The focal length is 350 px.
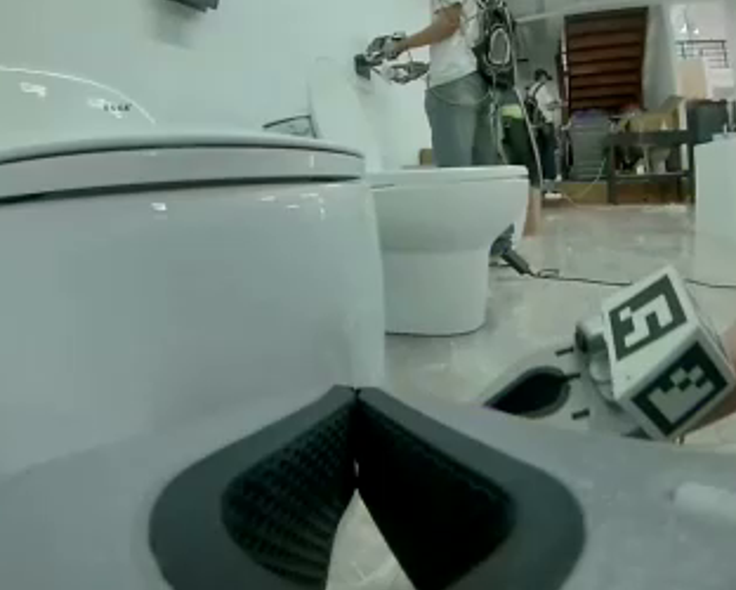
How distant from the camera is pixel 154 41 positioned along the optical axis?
2.404ft

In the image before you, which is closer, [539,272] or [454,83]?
[454,83]

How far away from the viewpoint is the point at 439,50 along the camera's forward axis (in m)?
1.255

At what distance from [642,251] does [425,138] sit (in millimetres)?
1777

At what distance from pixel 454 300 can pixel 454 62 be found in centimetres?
101.3

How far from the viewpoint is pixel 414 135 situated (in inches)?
94.80

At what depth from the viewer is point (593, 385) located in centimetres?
23.5

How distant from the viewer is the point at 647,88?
403.3 centimetres

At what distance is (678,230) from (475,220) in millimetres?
2106

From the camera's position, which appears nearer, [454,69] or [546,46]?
[454,69]

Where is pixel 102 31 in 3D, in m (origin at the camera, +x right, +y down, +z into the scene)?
(-0.683, -0.629, 0.604)

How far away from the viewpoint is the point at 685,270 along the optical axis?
1.179 m

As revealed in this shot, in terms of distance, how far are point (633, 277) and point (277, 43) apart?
167.7cm

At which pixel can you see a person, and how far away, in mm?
[447, 53], 1238 mm

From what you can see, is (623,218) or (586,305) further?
(623,218)

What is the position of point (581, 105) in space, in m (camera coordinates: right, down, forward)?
(3.575, -2.954, 4.777)

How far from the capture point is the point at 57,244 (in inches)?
4.45

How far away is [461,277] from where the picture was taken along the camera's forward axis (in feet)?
3.041
